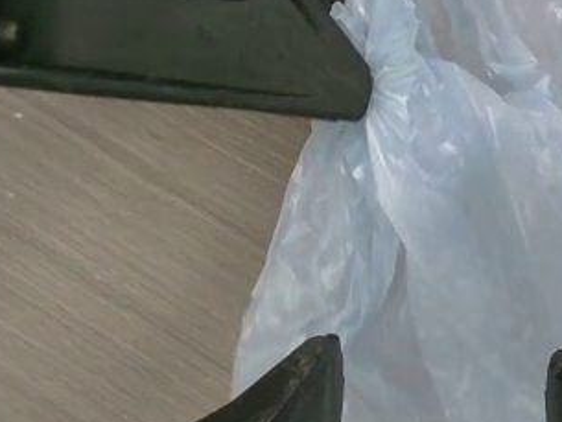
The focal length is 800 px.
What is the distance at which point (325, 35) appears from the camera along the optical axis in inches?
6.85

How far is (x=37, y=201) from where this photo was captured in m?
0.469

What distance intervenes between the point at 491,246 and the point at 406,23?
0.185 feet

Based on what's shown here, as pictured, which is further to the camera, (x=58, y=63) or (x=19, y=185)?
(x=19, y=185)

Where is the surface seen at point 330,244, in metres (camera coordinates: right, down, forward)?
(0.013, 0.008, 0.199)

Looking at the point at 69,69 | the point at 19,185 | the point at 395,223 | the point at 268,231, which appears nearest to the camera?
the point at 69,69

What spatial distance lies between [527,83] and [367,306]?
0.234ft

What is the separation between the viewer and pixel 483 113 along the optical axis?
184mm

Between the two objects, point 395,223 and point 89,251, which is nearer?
point 395,223

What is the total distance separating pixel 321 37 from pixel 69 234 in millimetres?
315

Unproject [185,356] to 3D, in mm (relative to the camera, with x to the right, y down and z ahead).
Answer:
(-48, 76, 431)

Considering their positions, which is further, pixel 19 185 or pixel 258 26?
pixel 19 185

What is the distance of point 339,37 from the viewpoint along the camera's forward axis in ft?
0.575

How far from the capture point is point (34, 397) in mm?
442

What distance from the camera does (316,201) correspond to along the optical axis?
20.1 cm

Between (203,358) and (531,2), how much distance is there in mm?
266

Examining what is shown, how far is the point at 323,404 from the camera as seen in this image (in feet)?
0.423

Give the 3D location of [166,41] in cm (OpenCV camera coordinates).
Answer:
(-2.1, -3.2, 16.3)

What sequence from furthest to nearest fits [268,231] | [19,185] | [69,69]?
[19,185] > [268,231] > [69,69]

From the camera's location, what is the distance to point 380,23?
18.6cm

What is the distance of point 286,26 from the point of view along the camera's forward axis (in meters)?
0.171

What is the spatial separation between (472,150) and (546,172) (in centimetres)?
1.9
